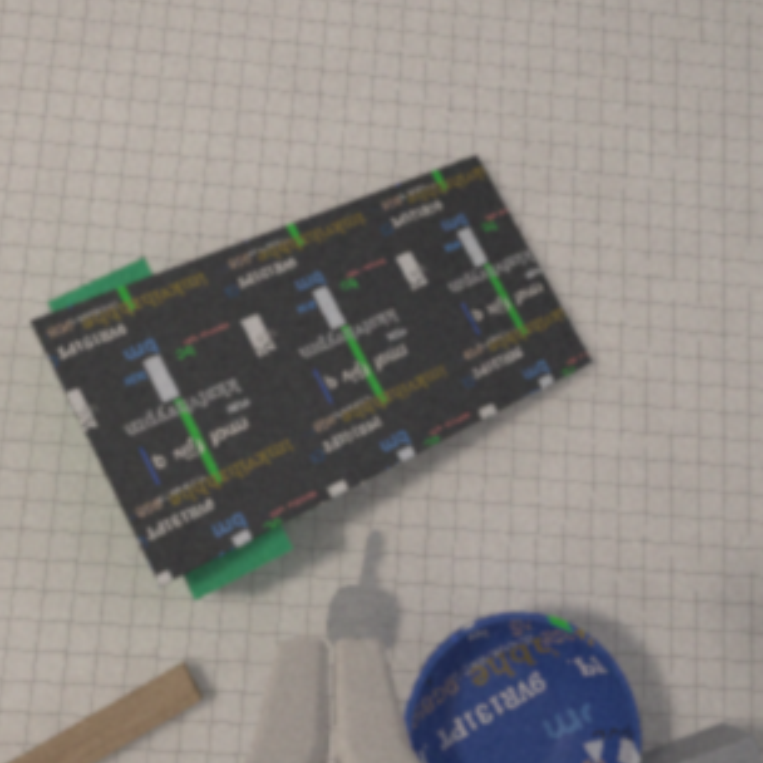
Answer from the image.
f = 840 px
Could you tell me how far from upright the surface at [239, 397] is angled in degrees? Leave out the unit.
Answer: 77
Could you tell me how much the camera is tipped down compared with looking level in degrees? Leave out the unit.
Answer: 78
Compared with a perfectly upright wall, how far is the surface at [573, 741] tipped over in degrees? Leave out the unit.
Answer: 49
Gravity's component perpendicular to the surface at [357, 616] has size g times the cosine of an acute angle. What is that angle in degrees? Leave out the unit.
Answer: 0
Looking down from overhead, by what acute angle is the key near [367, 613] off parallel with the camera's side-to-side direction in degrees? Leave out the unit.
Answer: 80
